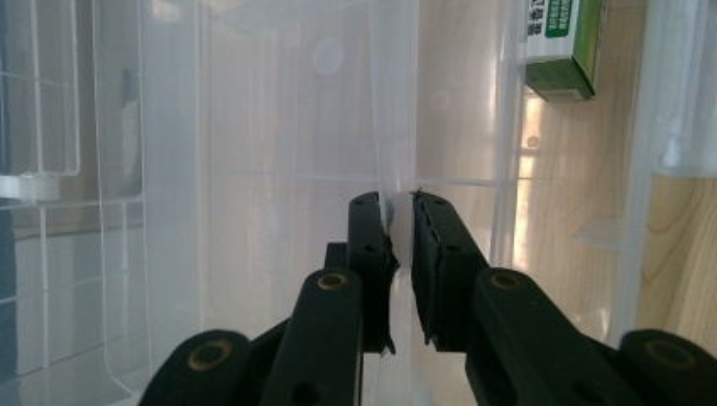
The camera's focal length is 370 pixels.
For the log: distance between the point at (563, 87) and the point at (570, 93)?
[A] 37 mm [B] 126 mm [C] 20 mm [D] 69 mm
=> C
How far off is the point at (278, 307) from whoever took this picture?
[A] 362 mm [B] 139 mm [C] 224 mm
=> C
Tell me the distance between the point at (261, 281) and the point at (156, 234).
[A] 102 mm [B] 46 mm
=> A
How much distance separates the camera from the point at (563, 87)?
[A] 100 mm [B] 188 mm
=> B
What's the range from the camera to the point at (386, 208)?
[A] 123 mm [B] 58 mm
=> A
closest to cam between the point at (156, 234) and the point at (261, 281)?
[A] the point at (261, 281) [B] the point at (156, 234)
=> A
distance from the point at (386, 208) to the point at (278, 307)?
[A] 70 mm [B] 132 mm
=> B
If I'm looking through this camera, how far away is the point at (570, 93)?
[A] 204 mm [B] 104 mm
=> A
